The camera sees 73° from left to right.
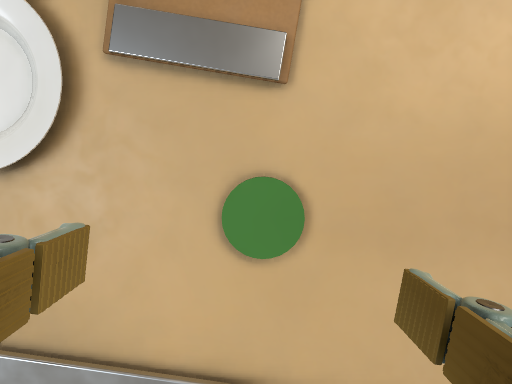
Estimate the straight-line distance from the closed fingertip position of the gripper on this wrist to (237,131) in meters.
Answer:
0.251

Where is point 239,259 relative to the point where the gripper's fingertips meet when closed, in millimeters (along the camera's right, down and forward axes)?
(-15, 38, 234)

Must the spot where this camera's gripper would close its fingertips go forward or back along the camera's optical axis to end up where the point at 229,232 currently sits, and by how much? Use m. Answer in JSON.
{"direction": "forward", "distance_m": 0.221}

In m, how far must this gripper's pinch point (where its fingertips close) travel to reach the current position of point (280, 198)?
0.223

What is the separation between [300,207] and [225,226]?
9.3 centimetres

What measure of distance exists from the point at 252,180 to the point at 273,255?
0.310 feet

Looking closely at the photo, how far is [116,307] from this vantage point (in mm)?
437

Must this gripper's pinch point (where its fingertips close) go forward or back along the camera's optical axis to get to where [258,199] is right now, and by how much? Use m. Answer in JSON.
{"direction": "forward", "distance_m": 0.217}

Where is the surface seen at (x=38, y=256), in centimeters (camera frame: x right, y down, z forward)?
(-9.3, 2.8, 14.8)

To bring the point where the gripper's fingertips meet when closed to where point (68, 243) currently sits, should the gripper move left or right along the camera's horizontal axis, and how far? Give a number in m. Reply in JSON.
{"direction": "left", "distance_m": 0.086}

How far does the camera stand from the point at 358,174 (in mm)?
417

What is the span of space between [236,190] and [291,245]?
0.308ft

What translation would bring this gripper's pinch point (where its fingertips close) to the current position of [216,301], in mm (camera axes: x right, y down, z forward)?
(-44, 92, 239)

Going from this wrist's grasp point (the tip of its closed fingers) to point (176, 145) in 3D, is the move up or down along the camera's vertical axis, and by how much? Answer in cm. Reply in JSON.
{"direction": "up", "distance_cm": 10.3}

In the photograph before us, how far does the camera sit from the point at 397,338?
1.425 ft

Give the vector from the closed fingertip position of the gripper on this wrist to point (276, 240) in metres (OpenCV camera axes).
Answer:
(0.030, 0.012, 0.221)

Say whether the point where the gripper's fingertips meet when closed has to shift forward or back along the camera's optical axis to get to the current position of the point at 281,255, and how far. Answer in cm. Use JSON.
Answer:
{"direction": "forward", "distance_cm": 23.3}

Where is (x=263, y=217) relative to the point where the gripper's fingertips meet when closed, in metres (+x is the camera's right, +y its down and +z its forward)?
(0.015, -0.016, 0.219)

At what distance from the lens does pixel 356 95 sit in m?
0.409

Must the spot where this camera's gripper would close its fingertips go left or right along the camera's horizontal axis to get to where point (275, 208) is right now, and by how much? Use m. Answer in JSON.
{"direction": "right", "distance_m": 0.029}
